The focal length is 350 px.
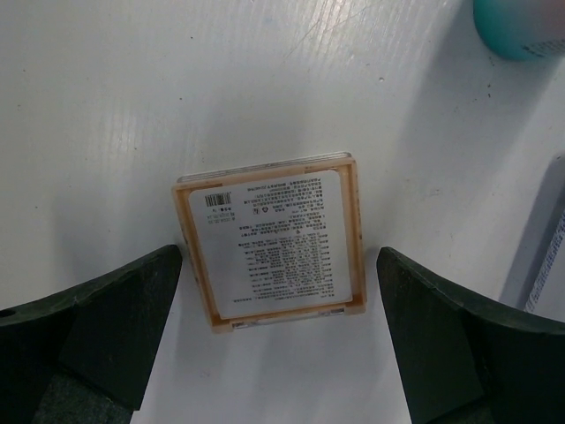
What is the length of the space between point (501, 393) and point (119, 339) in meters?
0.095

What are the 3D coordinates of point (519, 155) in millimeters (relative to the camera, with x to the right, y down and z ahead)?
(94, -22, 141)

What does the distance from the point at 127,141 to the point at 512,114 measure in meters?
0.151

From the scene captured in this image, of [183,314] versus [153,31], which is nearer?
[153,31]

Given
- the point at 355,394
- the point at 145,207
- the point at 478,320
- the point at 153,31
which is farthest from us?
the point at 355,394

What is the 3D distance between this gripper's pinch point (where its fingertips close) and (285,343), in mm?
51

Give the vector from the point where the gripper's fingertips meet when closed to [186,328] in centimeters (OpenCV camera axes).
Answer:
(-4.4, 3.8, 1.6)

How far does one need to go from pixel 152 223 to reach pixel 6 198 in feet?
0.194

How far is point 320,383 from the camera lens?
18.1 cm

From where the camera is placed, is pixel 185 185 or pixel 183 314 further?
pixel 183 314

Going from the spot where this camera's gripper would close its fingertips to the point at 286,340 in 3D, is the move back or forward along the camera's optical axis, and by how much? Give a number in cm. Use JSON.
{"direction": "forward", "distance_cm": 2.1}

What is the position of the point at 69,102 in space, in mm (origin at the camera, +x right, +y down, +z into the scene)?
(-83, -40, 128)

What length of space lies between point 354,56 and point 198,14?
0.057m

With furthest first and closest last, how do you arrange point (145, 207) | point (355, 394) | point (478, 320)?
point (355, 394) > point (145, 207) > point (478, 320)

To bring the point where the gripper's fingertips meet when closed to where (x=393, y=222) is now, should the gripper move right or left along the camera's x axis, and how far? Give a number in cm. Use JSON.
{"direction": "right", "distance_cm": 5.0}

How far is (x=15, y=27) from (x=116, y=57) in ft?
0.113

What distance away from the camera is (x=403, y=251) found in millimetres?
155

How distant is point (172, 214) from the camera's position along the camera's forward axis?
145 millimetres

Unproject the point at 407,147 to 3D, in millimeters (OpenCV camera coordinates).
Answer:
(47, -25, 139)

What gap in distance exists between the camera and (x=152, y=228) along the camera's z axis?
0.481 ft

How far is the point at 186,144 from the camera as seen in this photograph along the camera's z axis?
135mm

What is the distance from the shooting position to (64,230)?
14.6cm

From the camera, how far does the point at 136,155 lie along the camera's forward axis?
136 millimetres

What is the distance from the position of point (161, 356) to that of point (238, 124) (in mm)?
121

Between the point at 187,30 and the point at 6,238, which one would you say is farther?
the point at 6,238

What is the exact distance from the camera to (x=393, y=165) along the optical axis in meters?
0.141

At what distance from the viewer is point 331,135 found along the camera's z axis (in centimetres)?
13.6
